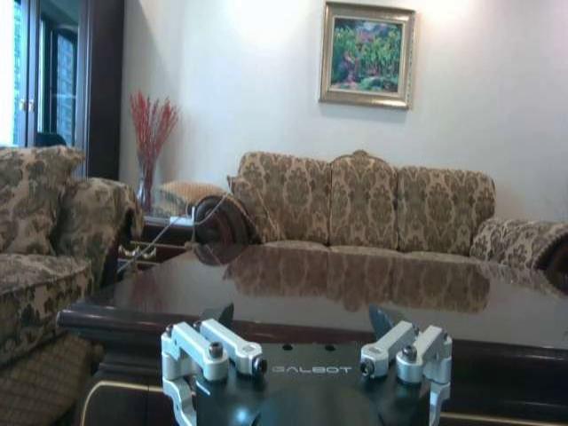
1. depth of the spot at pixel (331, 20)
2.53 m
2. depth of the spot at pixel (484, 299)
0.65 m
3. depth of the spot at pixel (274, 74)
2.58 m
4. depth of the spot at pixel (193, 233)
1.71 m
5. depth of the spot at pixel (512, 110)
2.52 m
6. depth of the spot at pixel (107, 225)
1.15 m
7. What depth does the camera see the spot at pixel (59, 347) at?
0.93 m
